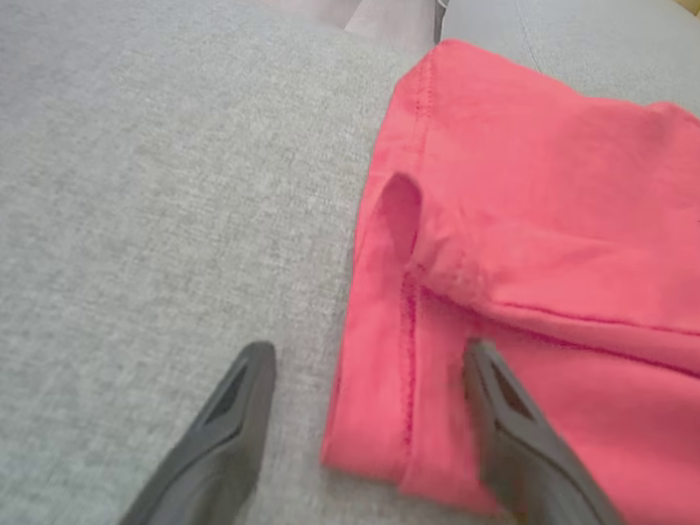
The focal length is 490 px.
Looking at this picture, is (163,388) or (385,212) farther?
(385,212)

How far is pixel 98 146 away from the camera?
140 mm

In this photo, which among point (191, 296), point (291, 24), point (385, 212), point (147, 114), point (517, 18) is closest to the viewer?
point (191, 296)

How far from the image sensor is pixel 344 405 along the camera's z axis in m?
0.092

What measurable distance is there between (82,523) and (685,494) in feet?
0.373

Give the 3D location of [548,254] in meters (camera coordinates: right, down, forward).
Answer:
(0.052, -0.002, 0.129)

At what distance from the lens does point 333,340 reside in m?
0.110

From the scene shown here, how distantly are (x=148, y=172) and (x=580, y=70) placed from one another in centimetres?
50.2

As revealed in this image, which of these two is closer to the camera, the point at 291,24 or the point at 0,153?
the point at 0,153

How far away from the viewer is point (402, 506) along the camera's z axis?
8.7cm

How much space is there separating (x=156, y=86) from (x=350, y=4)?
5.558 feet

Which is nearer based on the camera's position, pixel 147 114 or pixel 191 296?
pixel 191 296

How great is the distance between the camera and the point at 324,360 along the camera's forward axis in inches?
4.16

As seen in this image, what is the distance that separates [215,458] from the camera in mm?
72

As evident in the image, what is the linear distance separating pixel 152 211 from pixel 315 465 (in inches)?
2.96

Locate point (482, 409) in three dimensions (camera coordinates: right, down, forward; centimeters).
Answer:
(2.4, 2.7, 8.8)

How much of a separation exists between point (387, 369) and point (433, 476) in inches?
0.93

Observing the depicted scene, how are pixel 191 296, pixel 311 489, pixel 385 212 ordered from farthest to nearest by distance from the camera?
pixel 385 212 → pixel 191 296 → pixel 311 489

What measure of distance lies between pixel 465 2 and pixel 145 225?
1.089m

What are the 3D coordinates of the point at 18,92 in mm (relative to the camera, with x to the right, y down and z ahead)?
(-97, -50, 151)

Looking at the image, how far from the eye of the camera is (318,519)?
0.082 meters

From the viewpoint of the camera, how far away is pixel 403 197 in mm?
133

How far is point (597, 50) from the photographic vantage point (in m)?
0.552
